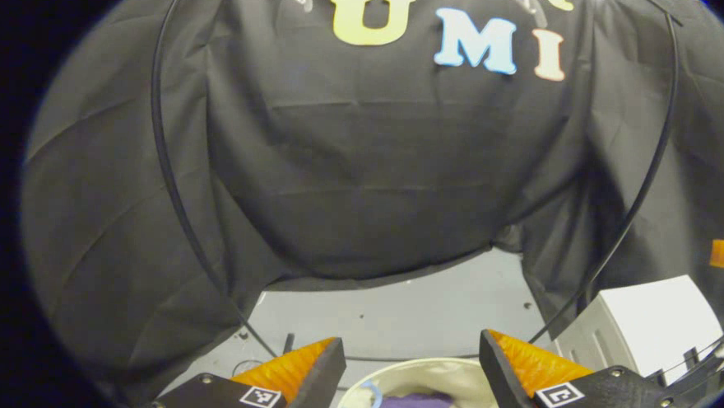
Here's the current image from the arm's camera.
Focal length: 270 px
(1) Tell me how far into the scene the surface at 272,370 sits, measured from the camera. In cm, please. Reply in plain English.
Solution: The z-distance from the camera to the surface at 272,370 is 10.7 cm.
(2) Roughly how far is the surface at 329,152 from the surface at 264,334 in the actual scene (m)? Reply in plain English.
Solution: The real-world distance between the surface at 329,152 and the surface at 264,334 is approximately 0.930 m.
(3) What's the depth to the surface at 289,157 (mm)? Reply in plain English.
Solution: Along the camera's viewing axis, the surface at 289,157 is 1074 mm out.
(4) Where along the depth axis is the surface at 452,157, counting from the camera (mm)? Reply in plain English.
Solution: Relative to the camera, the surface at 452,157 sits at a depth of 976 mm.
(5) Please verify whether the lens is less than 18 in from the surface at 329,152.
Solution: No.
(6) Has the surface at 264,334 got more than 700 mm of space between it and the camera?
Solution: Yes.
